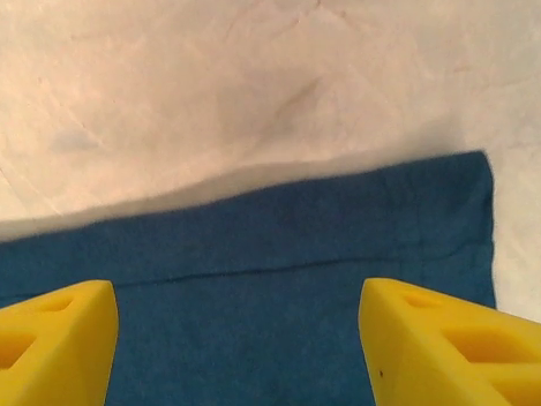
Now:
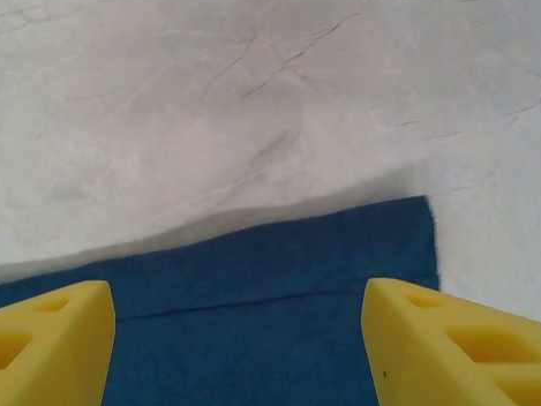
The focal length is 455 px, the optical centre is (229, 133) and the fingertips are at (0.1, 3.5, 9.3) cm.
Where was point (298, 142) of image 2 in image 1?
[333, 89]
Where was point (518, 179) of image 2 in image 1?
out of view
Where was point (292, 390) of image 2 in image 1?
[319, 367]
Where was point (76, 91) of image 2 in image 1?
[82, 28]
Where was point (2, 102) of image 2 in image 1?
[0, 39]
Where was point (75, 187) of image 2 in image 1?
[80, 136]
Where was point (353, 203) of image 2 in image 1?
[396, 159]
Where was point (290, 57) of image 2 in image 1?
out of view
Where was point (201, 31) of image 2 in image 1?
out of view
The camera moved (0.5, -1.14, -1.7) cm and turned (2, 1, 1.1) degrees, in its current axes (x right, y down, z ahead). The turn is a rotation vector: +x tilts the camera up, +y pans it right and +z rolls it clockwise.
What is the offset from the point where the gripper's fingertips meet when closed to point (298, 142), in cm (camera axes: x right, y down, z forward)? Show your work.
Same point in image 1: (333, 89)
Lens distortion: small
With the camera's turn undone = (333, 89) rotated by (-2, -1, -1.1) degrees = (324, 103)
Disparity in y = 103 − 142 = -39 px
Pixels from centre = 103 − 133 = -30 px
Depth = (focal length × move down − pixels from centre × move ahead) / disparity = (455 × (-1.14) − (-30) × (-1.7)) / (-39) = (-518.7 − 51) / (-39) = -569.7 / (-39) = 14.6 cm
Right of the camera = (x − centre x) × depth / focal length = (298 − 229) × 14.6 / 455 = 2.2 cm
Down from the camera = (y − centre y) × depth / focal length = (142 − 133) × 14.6 / 455 = 0.3 cm
From the fingertips = (right, down, depth) − fingertips = (2.2, 0.3, 14.6) − (0.1, 3.5, 9.3) = (2.1, -3.2, 5.3) cm
Would the fingertips close on that exact spot? no
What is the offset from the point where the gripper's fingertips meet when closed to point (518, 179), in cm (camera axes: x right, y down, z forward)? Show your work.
Same point in image 1: out of view, so can't triangulate
Depth by eye ≈ 14.2 cm
Right of the camera = (x − centre x) × depth / focal length = (518 − 229) × 14.2 / 455 = 9.0 cm
Down from the camera = (y − centre y) × depth / focal length = (179 − 133) × 14.2 / 455 = 1.4 cm
From the fingertips = (right, down, depth) − fingertips = (9.0, 1.4, 14.2) − (0.1, 3.5, 9.3) = (8.9, -2.1, 4.9) cm
Would the fingertips close on that exact spot? no
